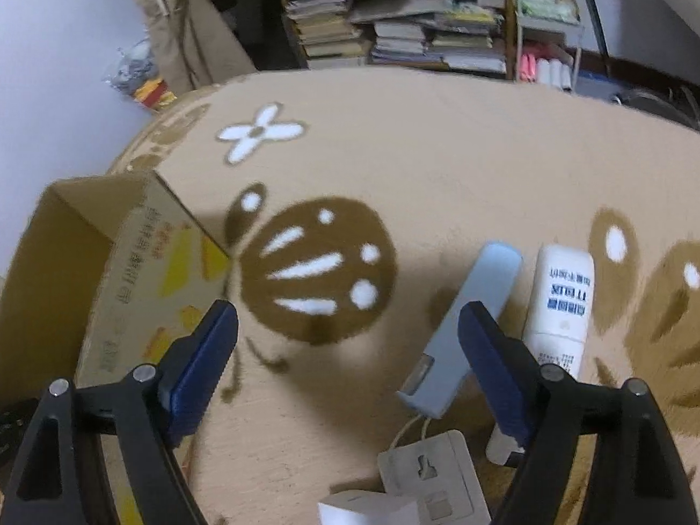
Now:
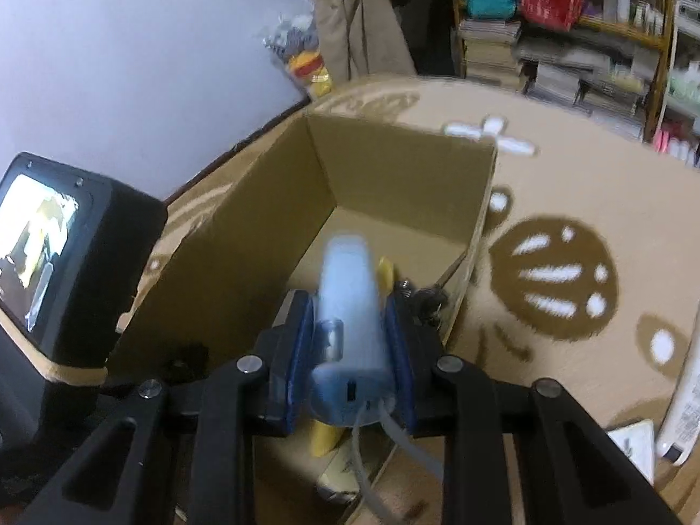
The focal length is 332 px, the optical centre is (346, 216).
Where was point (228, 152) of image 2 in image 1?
hidden
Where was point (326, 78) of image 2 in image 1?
[173, 99]
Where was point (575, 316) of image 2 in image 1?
[337, 312]
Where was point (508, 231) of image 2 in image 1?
[259, 231]
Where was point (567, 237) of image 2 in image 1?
[324, 221]
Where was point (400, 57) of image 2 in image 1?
[236, 60]
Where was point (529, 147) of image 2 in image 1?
[298, 128]
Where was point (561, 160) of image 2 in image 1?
[332, 130]
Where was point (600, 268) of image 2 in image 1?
[367, 249]
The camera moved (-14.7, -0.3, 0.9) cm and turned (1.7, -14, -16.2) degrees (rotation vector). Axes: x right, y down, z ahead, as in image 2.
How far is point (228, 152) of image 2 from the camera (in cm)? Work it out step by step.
In image 1: hidden, so can't triangulate
Estimated depth ≈ 122.9 cm
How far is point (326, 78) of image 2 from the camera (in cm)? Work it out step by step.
In image 1: (173, 99)
Lens distortion: too large to triangulate
Estimated depth ≈ 112.7 cm
